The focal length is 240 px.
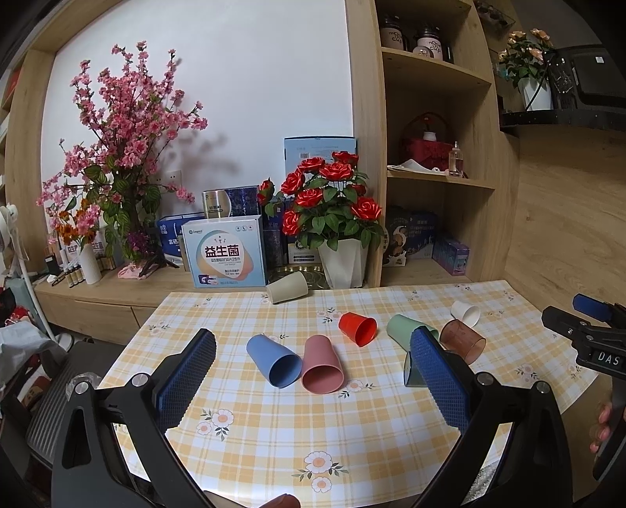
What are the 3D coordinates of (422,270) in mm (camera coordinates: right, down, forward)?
(440, 65, 899)

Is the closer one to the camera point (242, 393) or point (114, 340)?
point (242, 393)

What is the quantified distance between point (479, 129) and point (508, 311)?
2.071 ft

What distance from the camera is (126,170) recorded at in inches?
28.99

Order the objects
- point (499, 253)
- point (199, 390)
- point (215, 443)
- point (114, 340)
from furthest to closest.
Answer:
1. point (114, 340)
2. point (499, 253)
3. point (199, 390)
4. point (215, 443)

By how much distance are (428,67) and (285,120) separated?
59.5 cm

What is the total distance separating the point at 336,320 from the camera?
58.9 cm

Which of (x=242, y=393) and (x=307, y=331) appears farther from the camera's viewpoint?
(x=307, y=331)

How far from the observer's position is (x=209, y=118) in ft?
2.838

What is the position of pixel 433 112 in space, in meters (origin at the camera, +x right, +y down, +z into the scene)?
(0.492, -0.581, 0.776)

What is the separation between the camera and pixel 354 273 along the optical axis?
0.740 meters

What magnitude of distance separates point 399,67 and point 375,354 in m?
0.834

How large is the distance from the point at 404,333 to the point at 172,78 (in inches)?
53.22

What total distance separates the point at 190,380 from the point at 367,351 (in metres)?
0.458

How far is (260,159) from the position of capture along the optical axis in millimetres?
939

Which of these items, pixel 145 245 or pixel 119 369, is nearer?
pixel 119 369

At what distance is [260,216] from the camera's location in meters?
0.789

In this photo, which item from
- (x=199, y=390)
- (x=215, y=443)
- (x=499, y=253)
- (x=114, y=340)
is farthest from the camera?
(x=114, y=340)

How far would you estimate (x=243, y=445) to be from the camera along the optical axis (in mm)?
270

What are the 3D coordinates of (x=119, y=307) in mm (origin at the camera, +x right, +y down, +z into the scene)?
(-770, 209, 713)

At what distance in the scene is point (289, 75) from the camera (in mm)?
806

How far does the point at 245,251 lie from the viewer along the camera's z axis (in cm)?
77.3

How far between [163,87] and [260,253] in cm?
94.7
